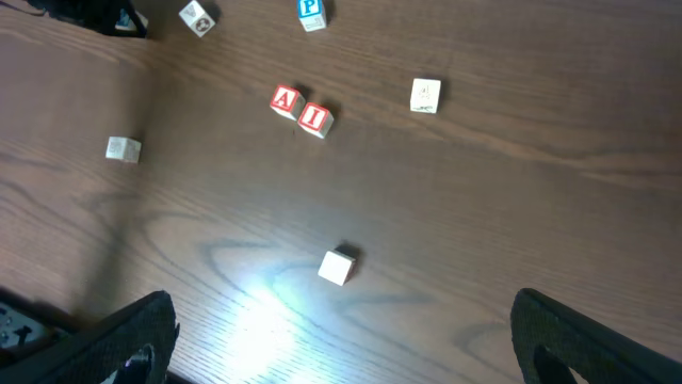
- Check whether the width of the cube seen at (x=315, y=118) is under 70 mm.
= yep
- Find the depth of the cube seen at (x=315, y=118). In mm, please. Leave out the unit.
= 416
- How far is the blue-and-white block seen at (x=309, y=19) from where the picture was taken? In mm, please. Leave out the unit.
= 443
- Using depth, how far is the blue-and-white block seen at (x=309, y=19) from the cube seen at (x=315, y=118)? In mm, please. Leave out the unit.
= 137
